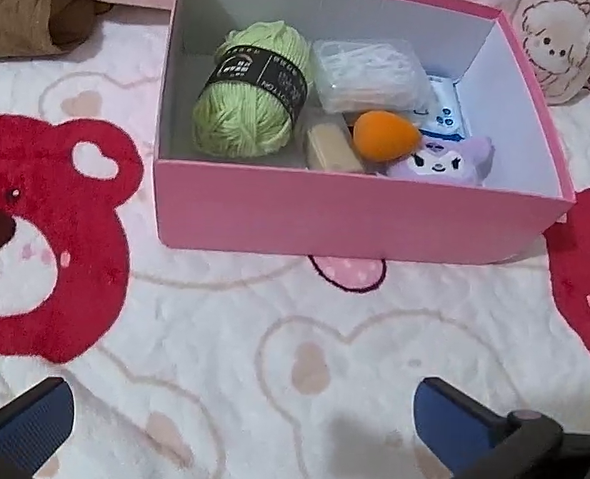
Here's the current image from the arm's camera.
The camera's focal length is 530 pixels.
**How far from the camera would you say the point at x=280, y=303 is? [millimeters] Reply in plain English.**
Relative to the camera, the point at x=280, y=303 sits at a depth of 372 millimeters.

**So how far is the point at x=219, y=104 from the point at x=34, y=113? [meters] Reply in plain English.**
Going straight from the point at x=219, y=104 to the point at x=34, y=113 covers 0.163 meters.

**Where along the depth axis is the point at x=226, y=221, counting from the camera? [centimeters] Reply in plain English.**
The point at x=226, y=221 appears at a camera distance of 34.5 centimeters.

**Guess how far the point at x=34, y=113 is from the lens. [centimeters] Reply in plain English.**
The point at x=34, y=113 appears at a camera distance of 39.7 centimeters.

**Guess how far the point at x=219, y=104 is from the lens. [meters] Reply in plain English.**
The range from the camera to the point at x=219, y=104 is 0.367 meters.

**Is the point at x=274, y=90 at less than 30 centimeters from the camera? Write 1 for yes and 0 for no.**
0

